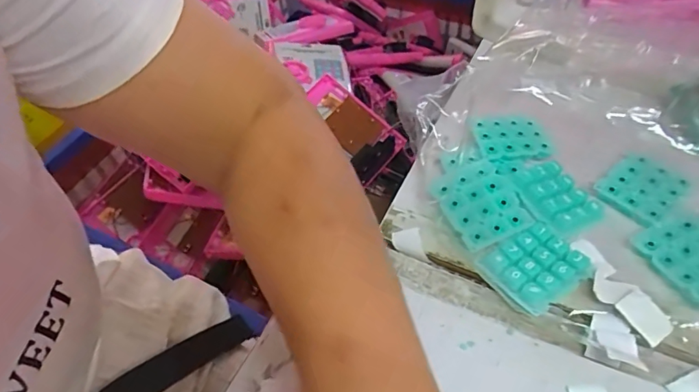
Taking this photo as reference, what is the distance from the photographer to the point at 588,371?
288 mm

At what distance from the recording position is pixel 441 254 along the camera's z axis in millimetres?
331

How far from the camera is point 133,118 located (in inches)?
10.10

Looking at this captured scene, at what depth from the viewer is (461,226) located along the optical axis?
332 mm

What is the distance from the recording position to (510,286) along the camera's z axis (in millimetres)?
306

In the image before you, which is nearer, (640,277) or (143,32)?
(143,32)

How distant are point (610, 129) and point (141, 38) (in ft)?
1.12

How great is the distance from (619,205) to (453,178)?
0.375 feet

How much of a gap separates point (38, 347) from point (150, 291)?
191mm

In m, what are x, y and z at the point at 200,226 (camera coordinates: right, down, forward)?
(-0.230, 0.047, 0.766)

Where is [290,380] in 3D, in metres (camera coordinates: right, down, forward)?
(-0.035, 0.109, 0.294)

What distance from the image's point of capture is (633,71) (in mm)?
418

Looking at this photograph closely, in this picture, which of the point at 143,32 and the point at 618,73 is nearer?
the point at 143,32

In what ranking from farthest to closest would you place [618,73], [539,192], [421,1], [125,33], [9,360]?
1. [421,1]
2. [618,73]
3. [539,192]
4. [125,33]
5. [9,360]

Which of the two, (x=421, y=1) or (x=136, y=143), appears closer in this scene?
(x=136, y=143)

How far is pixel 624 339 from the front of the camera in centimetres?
28.6

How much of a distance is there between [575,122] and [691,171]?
90mm

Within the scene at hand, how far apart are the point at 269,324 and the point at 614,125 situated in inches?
11.85

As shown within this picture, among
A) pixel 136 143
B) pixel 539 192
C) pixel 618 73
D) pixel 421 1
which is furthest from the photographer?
pixel 421 1

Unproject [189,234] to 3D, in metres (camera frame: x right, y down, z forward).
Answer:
(-0.247, 0.059, 0.770)

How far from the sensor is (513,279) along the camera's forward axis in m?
0.30

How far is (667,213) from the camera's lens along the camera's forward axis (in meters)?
0.33

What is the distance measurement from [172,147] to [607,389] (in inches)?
10.87
